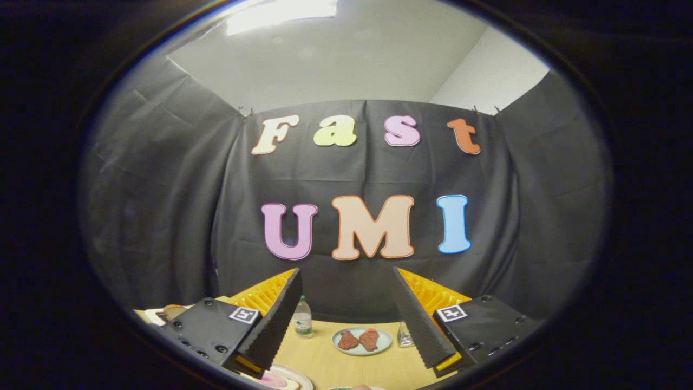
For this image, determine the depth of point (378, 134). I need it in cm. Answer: ~80.2 centimeters
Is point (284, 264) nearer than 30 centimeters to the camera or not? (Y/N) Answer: N
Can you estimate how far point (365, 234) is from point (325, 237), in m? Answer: ~0.171 meters
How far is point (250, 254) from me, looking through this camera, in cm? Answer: ~74.0 centimeters
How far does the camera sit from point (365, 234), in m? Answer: ~0.701 meters
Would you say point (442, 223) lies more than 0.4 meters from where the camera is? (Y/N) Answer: Y
